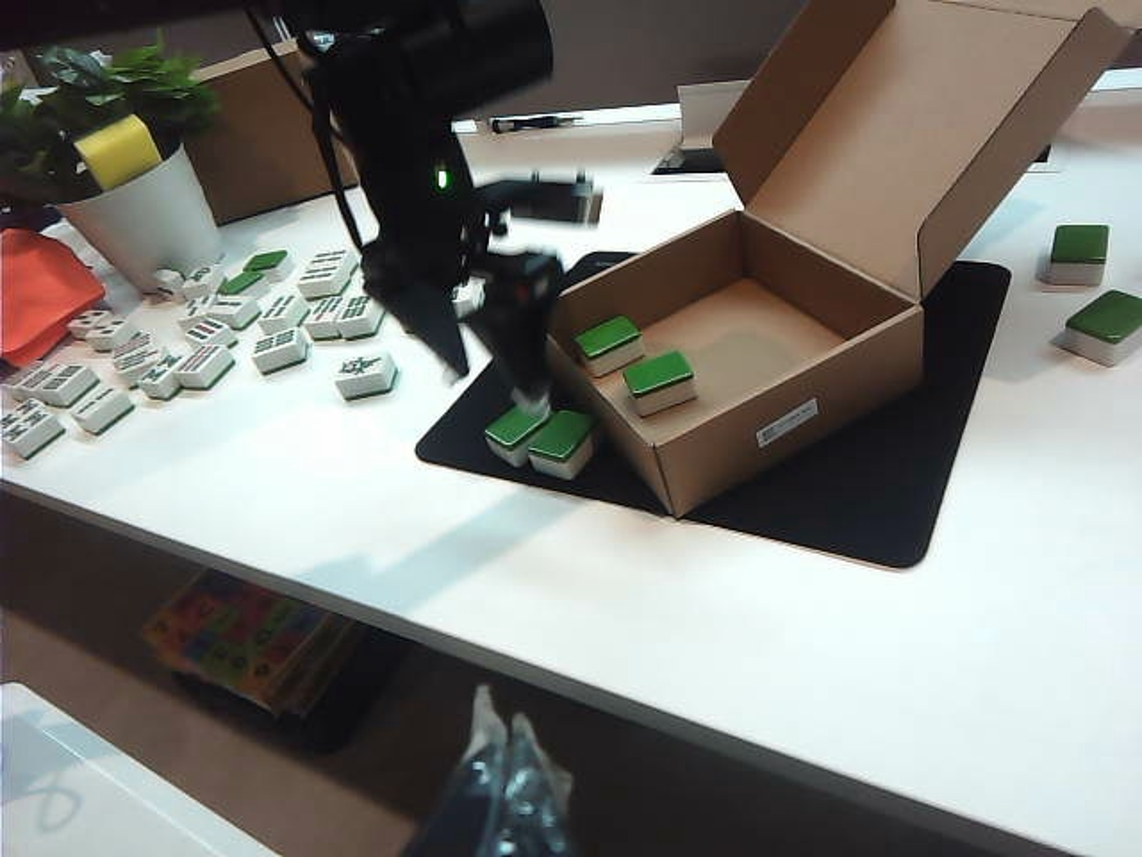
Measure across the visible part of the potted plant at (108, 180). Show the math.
Actual size ≈ 21.6 cm
Opposite edges: (106, 64), (111, 262)
Apparent size = √((111 - 106)² + (262 - 64)²) = 198 px
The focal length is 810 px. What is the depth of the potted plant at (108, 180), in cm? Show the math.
Distance from the camera = focal length × actual size / apparent size = 810 × 21.6 / 198 = 88.4 cm
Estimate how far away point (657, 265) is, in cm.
62.2
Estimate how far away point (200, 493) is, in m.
0.647
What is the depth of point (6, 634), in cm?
171.4
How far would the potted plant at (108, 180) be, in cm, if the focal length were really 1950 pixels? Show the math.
Distance from the camera = focal length × actual size / apparent size = 1950 × 21.6 / 198 = 212.7 cm
